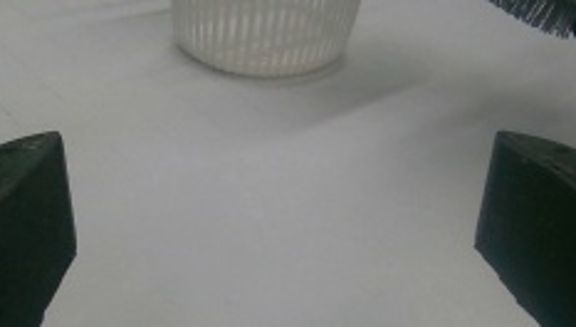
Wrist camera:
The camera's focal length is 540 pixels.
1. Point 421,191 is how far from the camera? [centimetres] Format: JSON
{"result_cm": 28.7}
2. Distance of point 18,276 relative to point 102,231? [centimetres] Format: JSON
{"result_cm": 15.1}
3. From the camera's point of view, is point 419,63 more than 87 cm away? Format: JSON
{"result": false}
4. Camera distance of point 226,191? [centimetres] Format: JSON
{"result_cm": 25.9}
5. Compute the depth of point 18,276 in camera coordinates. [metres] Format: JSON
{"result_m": 0.078}
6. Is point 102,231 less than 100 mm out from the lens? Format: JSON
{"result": false}
